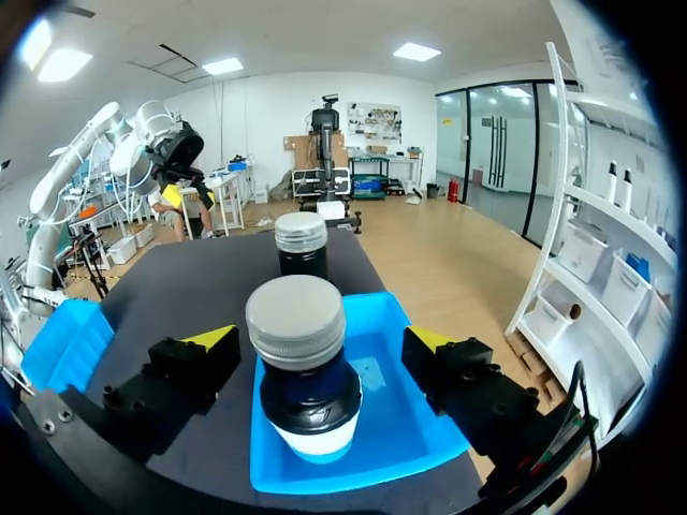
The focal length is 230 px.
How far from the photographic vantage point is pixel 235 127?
3.583 meters

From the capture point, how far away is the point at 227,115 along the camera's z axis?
3.449 m

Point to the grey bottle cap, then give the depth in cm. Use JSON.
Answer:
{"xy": [296, 314], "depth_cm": 7.9}

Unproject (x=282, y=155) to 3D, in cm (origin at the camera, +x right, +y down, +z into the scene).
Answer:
(-91.4, -182.4, 396.7)

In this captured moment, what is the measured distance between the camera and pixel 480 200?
326.0cm

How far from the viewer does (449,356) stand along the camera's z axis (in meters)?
0.067

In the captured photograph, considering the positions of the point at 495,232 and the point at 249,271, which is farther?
the point at 495,232

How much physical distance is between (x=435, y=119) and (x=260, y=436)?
5.326m

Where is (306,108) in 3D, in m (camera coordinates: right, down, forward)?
(-0.462, -2.669, 3.638)

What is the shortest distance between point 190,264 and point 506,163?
3863 mm

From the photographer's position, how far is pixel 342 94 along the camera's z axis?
3584 mm

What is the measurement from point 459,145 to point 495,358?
3.910 meters

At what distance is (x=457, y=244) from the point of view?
7.627 ft

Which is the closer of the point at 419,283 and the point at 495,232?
the point at 419,283

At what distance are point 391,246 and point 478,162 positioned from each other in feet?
8.332

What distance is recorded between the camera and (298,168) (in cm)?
390.8

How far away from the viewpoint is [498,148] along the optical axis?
8.401 feet

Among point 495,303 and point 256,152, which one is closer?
point 495,303
